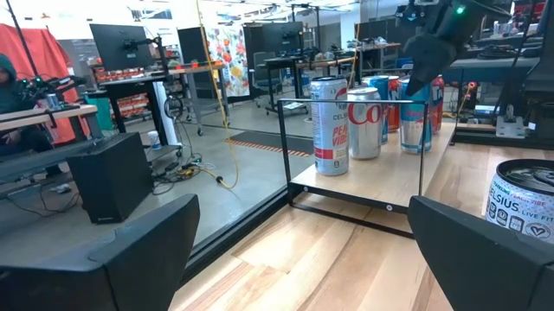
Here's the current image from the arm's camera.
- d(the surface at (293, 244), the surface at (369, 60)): 4341 millimeters
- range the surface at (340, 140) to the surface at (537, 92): 429 millimeters
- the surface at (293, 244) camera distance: 370 millimeters
